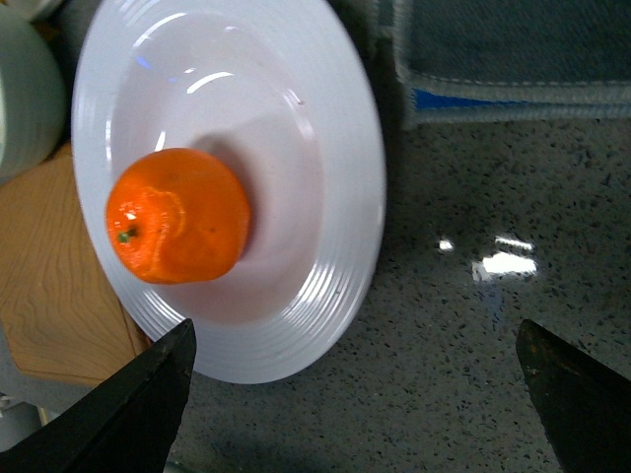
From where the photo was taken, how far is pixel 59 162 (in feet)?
1.003

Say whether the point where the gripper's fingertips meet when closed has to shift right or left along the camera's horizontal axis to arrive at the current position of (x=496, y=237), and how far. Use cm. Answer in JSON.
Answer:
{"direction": "right", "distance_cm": 6.7}

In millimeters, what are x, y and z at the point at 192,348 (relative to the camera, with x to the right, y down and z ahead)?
(-31, 27, 99)

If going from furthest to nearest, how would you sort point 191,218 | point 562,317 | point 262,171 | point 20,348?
point 20,348
point 262,171
point 191,218
point 562,317

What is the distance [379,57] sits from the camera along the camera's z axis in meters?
0.170

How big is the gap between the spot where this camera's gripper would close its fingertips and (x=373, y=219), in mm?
63

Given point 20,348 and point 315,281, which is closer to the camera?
point 315,281

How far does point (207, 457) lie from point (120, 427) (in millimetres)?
279

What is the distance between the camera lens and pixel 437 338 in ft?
0.605

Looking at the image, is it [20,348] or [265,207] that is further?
[20,348]

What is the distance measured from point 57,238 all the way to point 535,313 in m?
0.359

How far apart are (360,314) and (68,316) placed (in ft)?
0.950

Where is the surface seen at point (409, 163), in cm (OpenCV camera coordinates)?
(4.2, -3.5, 17.4)

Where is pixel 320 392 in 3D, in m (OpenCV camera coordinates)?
(0.003, 0.089, 0.229)

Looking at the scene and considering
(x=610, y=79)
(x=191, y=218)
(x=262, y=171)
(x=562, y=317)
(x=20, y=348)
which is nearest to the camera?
(x=610, y=79)

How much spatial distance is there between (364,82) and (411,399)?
0.152m

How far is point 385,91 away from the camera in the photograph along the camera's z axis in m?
0.172

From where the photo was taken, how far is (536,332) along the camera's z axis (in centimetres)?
9.5

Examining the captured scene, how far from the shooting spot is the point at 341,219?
16.2 centimetres

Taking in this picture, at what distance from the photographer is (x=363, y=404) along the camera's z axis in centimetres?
21.5

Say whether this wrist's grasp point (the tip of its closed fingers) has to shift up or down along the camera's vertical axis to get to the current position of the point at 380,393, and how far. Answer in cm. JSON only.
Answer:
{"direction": "down", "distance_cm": 5.8}

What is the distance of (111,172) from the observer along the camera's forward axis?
0.246m

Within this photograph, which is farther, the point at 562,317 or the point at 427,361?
the point at 427,361

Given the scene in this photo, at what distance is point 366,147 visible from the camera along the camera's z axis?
14.8cm

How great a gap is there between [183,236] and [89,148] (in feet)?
0.399

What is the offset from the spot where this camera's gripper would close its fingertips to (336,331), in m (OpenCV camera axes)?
(0.001, 0.017, 0.072)

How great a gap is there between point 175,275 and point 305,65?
11.2cm
